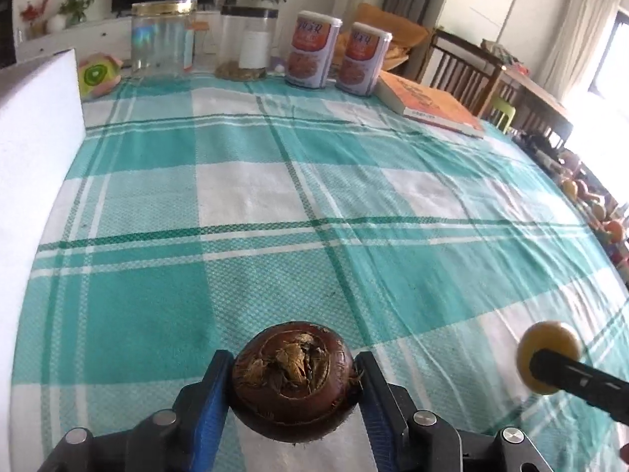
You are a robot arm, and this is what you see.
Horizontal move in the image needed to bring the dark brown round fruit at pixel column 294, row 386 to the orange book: right.
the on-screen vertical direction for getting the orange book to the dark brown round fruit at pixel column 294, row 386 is down
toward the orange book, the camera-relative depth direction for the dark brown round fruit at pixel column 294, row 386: farther
